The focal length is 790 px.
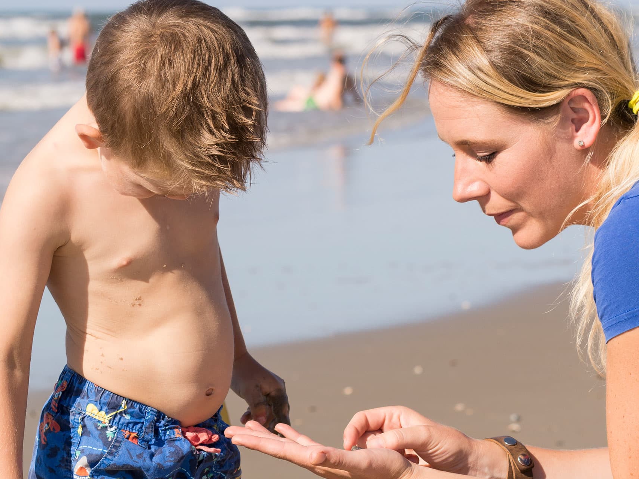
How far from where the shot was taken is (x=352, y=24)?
41.3m

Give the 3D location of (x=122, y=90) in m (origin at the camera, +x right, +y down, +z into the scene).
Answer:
(-0.50, -0.38, 2.00)

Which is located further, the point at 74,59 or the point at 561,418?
the point at 74,59

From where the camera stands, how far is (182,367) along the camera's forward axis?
2350 millimetres

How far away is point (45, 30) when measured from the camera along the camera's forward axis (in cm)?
3243

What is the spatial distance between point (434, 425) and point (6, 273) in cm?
135

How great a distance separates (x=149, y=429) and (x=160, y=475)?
13 cm

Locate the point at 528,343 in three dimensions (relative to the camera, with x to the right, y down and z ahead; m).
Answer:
(1.29, 0.64, 4.86)

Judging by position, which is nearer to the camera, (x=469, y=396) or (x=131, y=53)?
(x=131, y=53)

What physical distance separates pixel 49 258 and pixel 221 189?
0.48 m

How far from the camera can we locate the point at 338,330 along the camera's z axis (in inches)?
196

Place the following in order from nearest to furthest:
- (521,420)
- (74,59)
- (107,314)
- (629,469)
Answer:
(629,469) < (107,314) < (521,420) < (74,59)

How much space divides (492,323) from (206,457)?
10.4 feet

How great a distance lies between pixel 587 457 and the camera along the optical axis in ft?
8.41

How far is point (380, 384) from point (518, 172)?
247 centimetres

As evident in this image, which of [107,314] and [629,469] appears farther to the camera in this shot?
[107,314]

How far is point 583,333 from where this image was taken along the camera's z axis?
2.47 m

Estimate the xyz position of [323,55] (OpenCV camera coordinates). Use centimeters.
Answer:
(12, -606, 2608)

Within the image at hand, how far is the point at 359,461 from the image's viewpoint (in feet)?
6.80

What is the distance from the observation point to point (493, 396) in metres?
4.20

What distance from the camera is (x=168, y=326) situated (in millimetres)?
2342

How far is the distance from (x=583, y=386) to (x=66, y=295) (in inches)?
119

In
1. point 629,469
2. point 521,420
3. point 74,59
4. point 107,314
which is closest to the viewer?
point 629,469
